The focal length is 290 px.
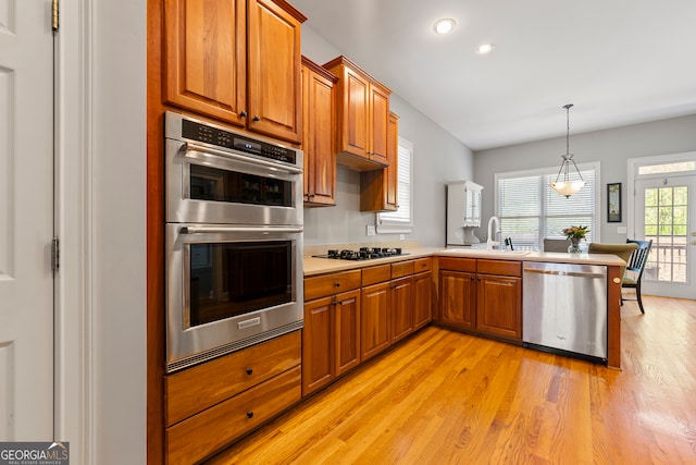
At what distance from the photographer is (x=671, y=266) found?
483 centimetres

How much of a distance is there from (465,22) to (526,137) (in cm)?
414

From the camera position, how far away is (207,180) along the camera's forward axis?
1.34 m

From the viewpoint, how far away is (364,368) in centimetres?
236

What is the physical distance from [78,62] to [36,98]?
189 millimetres

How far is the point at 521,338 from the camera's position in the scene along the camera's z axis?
2.82 m

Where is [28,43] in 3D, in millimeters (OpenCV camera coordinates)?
(-1076, -638, 983)

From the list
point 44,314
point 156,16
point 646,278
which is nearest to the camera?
point 44,314

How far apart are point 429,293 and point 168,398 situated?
2.64m

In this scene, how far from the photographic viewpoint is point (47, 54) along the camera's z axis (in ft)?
3.33

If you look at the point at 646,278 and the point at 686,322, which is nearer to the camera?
the point at 686,322

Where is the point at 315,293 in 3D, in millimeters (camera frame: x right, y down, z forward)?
(-208, 394, 1888)

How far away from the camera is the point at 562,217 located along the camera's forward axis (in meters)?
5.73

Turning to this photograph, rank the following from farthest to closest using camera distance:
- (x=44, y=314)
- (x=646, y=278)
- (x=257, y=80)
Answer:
(x=646, y=278), (x=257, y=80), (x=44, y=314)

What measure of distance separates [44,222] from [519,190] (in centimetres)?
709

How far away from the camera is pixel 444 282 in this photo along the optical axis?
330 cm

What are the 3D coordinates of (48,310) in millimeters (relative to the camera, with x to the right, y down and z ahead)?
(-1044, 273, 1017)

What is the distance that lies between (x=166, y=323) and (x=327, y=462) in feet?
3.30

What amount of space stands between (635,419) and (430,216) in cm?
345

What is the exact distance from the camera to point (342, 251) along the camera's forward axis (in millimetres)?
2906

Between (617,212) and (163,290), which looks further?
(617,212)

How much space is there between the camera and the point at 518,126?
526 centimetres

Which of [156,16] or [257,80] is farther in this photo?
[257,80]
